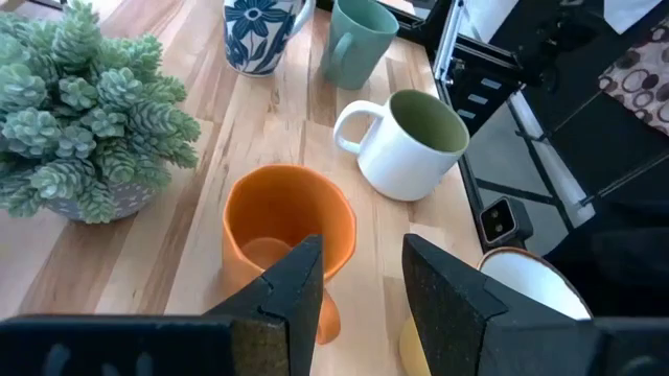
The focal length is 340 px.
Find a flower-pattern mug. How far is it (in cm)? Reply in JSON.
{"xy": [263, 21], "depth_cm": 37.2}
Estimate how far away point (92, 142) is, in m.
0.19
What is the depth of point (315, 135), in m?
0.41
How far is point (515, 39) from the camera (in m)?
2.67
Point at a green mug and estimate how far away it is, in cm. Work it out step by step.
Location: (370, 31)
Opposite edges: (329, 30), (381, 56)
Span in the image = √((381 - 329)² + (56 - 30)²) = 58 px
Physical span ≈ 7.5 cm
Depth = focal length × physical span / span in the image = 340 × 7.5 / 58 = 44.0 cm
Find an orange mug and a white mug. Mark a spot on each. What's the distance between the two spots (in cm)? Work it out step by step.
Orange mug: pixel (286, 205), depth ≈ 26.9 cm
White mug: pixel (410, 149), depth ≈ 33.4 cm
Difference across the image ≈ 12.3 cm
Depth difference = 33.4 - 26.9 = 6.5 cm
Straight-line distance = √(difference across the image² + depth difference²) = √(12.3² + 6.5²) = 13.9 cm
